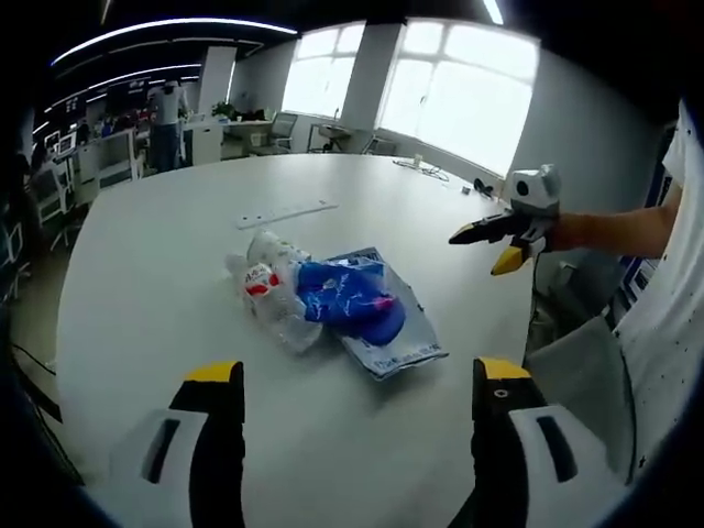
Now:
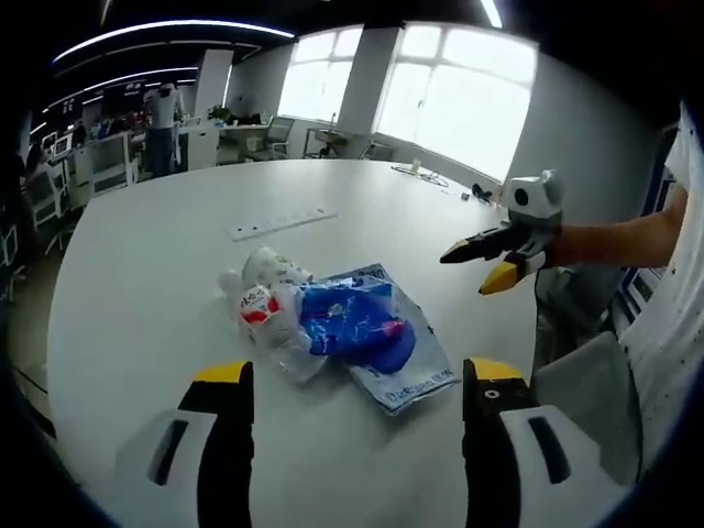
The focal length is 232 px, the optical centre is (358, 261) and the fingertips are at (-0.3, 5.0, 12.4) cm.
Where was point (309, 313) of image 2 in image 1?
[306, 286]
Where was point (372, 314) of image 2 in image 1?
[364, 290]
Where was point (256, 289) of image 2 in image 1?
[259, 267]
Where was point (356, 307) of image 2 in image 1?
[350, 283]
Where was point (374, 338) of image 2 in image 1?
[365, 310]
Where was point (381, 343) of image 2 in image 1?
[371, 316]
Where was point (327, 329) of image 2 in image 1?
[321, 300]
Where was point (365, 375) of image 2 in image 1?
[356, 345]
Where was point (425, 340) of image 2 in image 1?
[414, 316]
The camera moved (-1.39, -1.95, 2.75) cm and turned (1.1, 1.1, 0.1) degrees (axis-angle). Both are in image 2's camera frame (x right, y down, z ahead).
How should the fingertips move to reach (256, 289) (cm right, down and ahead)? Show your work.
Same point in image 1: (259, 267)
Lens distortion: too large to triangulate
Estimated depth ≈ 24.7 cm
Right of the camera ≈ -11.6 cm
Down from the camera ≈ 3.2 cm
From the fingertips = (right, down, depth) - fingertips = (-11.6, 3.2, 24.7) - (-0.3, 5.0, 12.4) = (-11.3, -1.8, 12.3) cm
Is that point where the fingertips would close? no
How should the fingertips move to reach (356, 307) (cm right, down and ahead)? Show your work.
Same point in image 1: (350, 283)
Lens distortion: too large to triangulate
Estimated depth ≈ 25.6 cm
Right of the camera = (x - centre x) × depth / focal length = (356 - 358) × 25.6 / 232 = -0.2 cm
Down from the camera = (y - centre y) × depth / focal length = (307 - 261) × 25.6 / 232 = 5.1 cm
From the fingertips = (right, down, depth) - fingertips = (-0.2, 5.1, 25.6) - (-0.3, 5.0, 12.4) = (0.1, 0.1, 13.2) cm
Is that point where the fingertips would close? no
